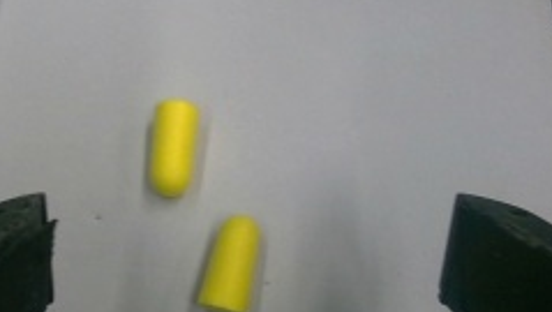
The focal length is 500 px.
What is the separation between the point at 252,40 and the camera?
0.517 feet

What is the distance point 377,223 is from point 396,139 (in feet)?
0.085

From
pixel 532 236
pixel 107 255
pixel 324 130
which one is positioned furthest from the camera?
pixel 324 130

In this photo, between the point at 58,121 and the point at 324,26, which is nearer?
the point at 58,121

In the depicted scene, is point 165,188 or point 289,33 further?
point 289,33

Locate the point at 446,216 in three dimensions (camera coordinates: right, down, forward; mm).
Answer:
(46, 17, 145)

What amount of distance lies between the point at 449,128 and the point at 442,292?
68mm

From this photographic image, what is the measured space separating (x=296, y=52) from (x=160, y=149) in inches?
2.15

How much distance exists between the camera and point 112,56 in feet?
0.490

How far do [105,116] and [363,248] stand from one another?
3.21 inches

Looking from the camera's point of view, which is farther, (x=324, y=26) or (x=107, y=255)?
(x=324, y=26)

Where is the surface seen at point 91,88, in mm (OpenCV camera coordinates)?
(-55, -20, 144)

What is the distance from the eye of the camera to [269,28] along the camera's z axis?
16.0 centimetres

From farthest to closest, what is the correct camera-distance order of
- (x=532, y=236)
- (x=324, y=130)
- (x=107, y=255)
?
1. (x=324, y=130)
2. (x=107, y=255)
3. (x=532, y=236)

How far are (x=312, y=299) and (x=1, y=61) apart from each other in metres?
0.115

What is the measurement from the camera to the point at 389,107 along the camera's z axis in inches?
6.10

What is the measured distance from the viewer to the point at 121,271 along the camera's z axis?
0.415 feet

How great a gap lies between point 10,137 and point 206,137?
57mm

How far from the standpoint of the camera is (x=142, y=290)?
126mm

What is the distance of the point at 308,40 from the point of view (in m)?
0.160

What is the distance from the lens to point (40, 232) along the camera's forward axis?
81 mm

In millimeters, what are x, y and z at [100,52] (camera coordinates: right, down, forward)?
(-54, -32, 149)

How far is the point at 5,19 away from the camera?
0.150 metres
